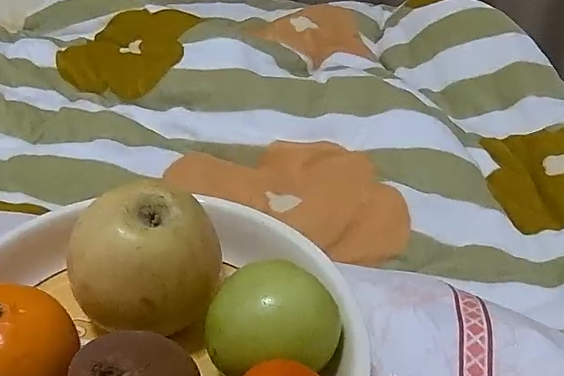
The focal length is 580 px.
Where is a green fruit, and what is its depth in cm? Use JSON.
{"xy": [269, 309], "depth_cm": 22.3}
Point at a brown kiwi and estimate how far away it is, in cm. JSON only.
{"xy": [140, 369], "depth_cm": 18.8}
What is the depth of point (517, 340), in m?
0.268
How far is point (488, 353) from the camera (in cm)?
26.6
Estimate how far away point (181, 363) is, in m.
0.203
